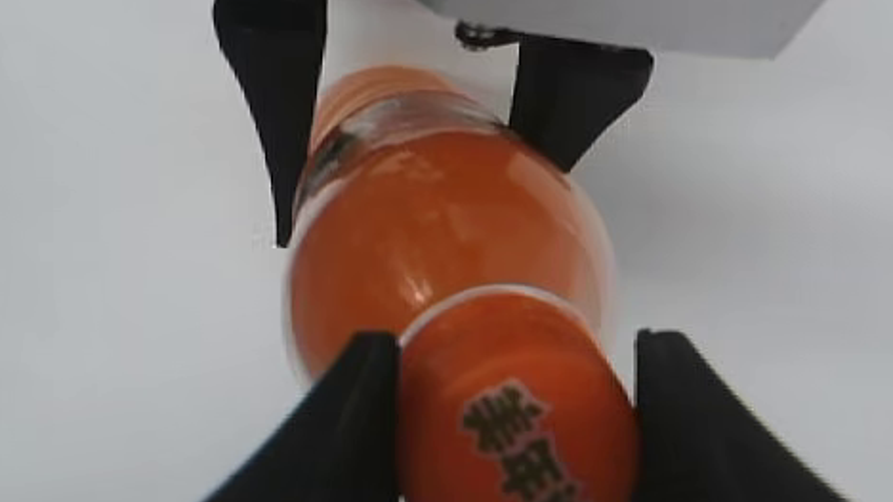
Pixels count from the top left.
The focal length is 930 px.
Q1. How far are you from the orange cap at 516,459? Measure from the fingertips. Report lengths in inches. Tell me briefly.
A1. The Euclidean distance from the gripper fingertips to the orange cap at 516,459 is 0.5 in.

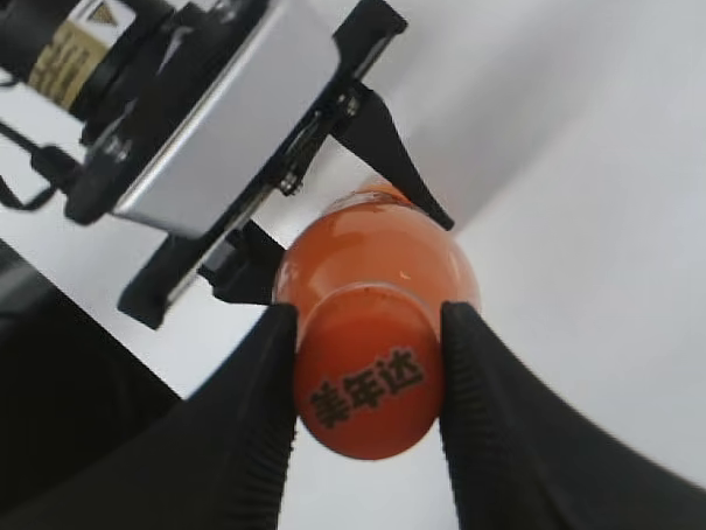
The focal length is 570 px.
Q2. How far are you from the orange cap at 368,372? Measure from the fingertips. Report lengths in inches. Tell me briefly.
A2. The Euclidean distance from the gripper fingertips to the orange cap at 368,372 is 0.5 in.

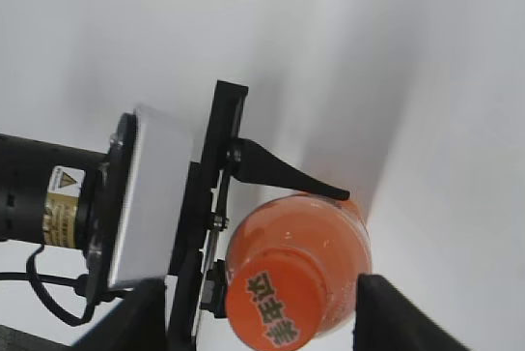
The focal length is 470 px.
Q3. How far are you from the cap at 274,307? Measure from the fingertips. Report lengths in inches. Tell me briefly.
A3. The Euclidean distance from the gripper fingertips to the cap at 274,307 is 0.8 in.

